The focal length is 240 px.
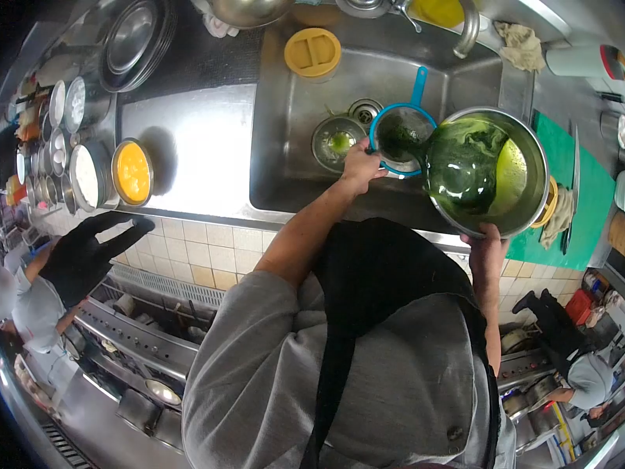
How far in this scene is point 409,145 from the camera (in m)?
0.57

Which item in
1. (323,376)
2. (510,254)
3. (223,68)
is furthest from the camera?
(510,254)

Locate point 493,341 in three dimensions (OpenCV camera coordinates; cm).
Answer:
(32.6, 20.0, 31.5)

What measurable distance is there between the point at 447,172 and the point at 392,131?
227 millimetres

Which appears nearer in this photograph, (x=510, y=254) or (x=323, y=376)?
(x=323, y=376)

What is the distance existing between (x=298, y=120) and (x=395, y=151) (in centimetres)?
32.9

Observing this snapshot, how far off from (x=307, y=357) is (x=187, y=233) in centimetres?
186.8

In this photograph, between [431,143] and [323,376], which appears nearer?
[323,376]

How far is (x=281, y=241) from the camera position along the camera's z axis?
0.35 meters

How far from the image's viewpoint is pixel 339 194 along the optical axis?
0.42m

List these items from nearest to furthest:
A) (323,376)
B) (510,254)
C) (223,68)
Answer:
(323,376)
(223,68)
(510,254)

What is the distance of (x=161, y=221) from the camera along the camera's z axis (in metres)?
1.74

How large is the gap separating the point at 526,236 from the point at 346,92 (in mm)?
675

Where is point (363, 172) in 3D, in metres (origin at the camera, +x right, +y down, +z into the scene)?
(0.096, -0.120, 0.443)

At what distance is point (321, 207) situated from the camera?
0.39 metres

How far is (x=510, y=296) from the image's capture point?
6.008ft

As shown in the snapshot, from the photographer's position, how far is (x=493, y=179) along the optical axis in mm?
399

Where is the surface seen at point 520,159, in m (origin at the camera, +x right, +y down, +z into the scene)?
(0.433, -0.160, 0.346)

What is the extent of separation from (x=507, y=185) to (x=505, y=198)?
0.03 meters

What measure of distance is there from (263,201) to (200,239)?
1.43 m

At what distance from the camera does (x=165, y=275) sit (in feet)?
6.81

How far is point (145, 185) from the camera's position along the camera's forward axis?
0.45 m
